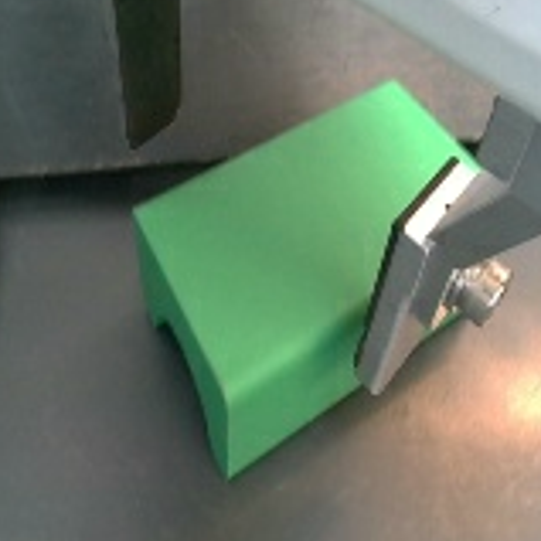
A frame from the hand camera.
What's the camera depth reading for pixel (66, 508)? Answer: I'd say 5.7 inches.
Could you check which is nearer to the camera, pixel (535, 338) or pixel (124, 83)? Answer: Pixel (124, 83) is closer.
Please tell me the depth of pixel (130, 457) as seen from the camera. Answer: Somewhere near 6.1 inches.
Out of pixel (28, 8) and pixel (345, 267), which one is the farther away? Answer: It would be pixel (28, 8).
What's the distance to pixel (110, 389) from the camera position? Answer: 6.5 inches, roughly.
